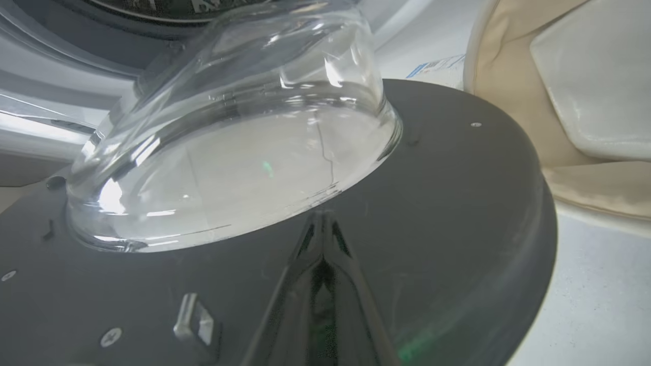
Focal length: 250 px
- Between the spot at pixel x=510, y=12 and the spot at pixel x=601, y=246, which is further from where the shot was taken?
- The spot at pixel x=601, y=246
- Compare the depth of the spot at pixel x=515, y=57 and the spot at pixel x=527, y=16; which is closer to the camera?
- The spot at pixel x=527, y=16
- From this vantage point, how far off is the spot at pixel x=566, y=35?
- 248 millimeters
